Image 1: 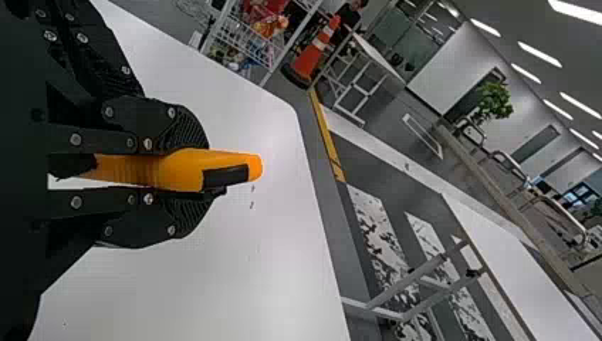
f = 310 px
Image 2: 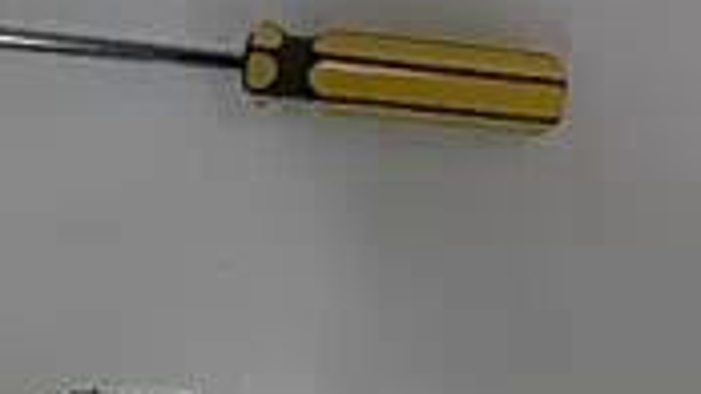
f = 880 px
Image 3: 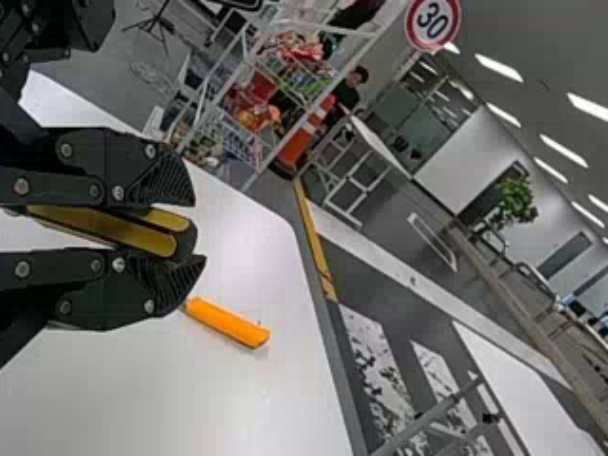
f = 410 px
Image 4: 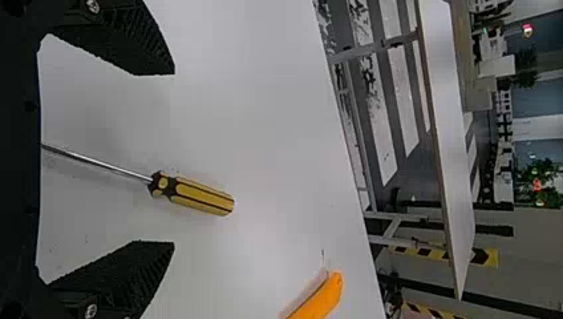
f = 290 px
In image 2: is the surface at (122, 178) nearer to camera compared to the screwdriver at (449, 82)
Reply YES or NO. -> NO
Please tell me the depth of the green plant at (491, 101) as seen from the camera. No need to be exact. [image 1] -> 6.7 m
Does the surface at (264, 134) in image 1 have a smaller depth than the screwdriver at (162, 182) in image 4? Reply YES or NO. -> NO
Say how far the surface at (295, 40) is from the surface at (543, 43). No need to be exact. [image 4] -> 12.7 m
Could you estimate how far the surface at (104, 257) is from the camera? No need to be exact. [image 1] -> 0.3 m
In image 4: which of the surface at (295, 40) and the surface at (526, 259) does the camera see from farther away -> The surface at (526, 259)
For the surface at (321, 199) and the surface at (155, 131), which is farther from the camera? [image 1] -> The surface at (321, 199)
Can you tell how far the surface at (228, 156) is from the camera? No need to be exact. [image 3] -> 1.6 m
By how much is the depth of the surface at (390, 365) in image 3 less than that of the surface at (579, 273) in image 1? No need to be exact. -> 2.3 m
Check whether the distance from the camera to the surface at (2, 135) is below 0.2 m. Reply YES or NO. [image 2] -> NO
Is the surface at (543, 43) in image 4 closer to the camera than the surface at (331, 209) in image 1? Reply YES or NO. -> NO
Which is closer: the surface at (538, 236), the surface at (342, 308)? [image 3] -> The surface at (342, 308)
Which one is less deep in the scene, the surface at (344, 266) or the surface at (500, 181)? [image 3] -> The surface at (344, 266)
